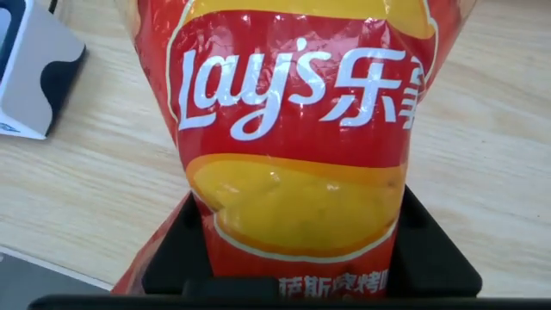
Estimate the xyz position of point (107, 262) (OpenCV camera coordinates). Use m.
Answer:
(-0.141, 0.090, 0.238)

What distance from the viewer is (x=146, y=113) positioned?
0.278 m

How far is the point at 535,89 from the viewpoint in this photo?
0.256 m

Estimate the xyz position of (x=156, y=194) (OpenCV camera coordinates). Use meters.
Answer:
(-0.105, 0.034, 0.253)

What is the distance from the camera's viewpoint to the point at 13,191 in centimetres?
26.4

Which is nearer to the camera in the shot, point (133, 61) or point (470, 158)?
point (470, 158)

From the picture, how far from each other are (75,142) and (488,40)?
0.410 m

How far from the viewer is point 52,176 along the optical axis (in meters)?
0.265

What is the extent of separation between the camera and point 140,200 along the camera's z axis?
252 mm

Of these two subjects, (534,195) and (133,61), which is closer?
(534,195)

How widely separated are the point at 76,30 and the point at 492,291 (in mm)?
468

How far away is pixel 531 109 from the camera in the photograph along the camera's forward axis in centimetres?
25.1

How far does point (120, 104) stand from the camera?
0.284 metres

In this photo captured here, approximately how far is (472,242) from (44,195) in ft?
1.216

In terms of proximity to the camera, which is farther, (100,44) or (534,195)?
(100,44)

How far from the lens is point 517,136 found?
246 millimetres

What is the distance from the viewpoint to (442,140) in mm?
250

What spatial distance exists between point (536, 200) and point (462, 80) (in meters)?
0.117

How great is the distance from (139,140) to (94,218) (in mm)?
78

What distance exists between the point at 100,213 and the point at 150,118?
0.316ft

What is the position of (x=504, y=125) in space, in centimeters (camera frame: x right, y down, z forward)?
(20.1, -2.6, 24.9)
